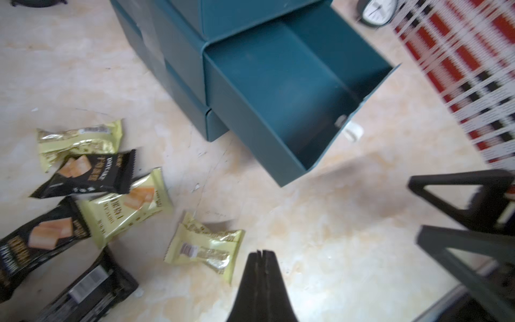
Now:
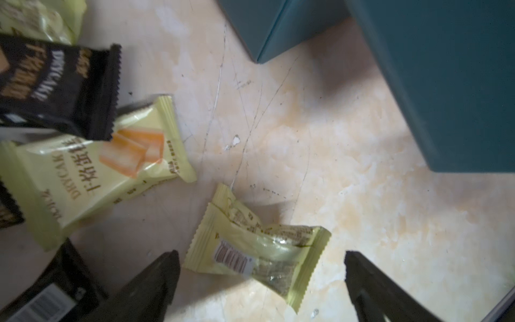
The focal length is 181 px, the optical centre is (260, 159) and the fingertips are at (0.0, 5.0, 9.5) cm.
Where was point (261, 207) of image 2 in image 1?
[213, 224]
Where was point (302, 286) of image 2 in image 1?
[229, 266]
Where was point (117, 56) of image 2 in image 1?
[133, 154]
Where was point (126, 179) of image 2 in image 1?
[135, 211]
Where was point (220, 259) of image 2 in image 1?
[182, 252]
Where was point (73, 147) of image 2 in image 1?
[112, 199]
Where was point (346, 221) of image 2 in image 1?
[276, 230]
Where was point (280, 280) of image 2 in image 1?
[217, 262]
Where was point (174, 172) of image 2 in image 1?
[159, 206]
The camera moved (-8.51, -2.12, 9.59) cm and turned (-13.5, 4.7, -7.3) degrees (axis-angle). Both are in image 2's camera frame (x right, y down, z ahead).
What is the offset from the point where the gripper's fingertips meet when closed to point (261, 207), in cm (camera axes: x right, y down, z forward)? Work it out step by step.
Match in image 1: (213, 224)
Lens distortion: small
Corrected for the turn = (213, 224) rotated by (13.5, -4.7, 7.3) degrees = (194, 173)
Disparity in x = 194 - 261 = -67 px
Pixels from centre = 194 - 260 = -66 px
Depth = (focal length * move right - pixels from centre * move ahead) / disparity = (181 * (-8.51) - (-66) * 9.59) / (-67) = (-1540.31 - (-632.94)) / (-67) = -907.37 / (-67) = 13.5 cm
Right of the camera ~ 0.1 cm
Down from the camera ~ 3.4 cm
Offset = (right, down, depth) - fingertips = (0.1, 3.4, 13.5) - (0.0, 5.0, 9.5) = (0.1, -1.6, 4.0) cm
If I closed now, would that point be between the fingertips? no
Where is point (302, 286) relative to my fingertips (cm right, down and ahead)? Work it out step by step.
Match in image 1: (229, 266)
Lens distortion: small
Corrected for the turn = (229, 266) rotated by (13.5, -4.7, 7.3) degrees = (207, 211)
Disparity in x = 207 - 302 = -95 px
Pixels from centre = 207 - 260 = -53 px
Depth = (focal length * move right - pixels from centre * move ahead) / disparity = (181 * (-8.51) - (-53) * 9.59) / (-95) = (-1540.31 - (-508.27)) / (-95) = -1032.04 / (-95) = 10.9 cm
Right of the camera ~ 2.5 cm
Down from the camera ~ 7.2 cm
Offset = (right, down, depth) - fingertips = (2.5, 7.2, 10.9) - (0.0, 5.0, 9.5) = (2.5, 2.2, 1.4) cm
If I closed now, would that point be between the fingertips? no
